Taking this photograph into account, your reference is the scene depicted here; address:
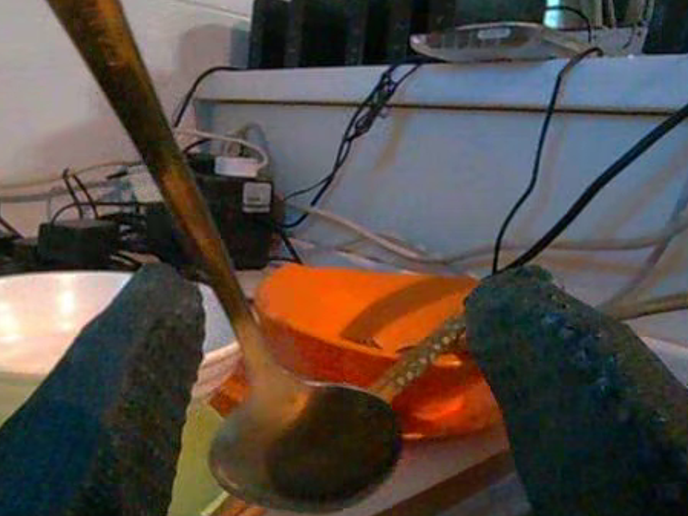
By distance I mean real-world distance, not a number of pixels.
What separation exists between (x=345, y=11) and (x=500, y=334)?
0.728m

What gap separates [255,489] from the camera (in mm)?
142

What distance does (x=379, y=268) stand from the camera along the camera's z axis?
23.81 inches

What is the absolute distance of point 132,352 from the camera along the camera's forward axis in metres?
0.073

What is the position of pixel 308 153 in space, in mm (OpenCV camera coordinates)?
(-41, -118, 698)

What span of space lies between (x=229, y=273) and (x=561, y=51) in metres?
0.420

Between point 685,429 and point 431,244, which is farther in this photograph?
point 431,244

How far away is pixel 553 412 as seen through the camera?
80mm

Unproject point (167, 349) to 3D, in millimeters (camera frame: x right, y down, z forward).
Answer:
(-24, 12, 81)

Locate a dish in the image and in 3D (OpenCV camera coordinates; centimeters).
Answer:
(371, 331), at (1.9, 5.2, 44.6)

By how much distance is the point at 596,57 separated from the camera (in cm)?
45.3

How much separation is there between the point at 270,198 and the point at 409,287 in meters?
0.278

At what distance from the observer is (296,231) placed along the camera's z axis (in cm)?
69.9

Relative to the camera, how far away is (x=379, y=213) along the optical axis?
2.031 feet

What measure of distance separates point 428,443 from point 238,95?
0.556 metres

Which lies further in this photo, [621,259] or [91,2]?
[621,259]

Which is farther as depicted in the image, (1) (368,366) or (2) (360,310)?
(2) (360,310)

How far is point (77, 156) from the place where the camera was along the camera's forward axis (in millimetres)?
741
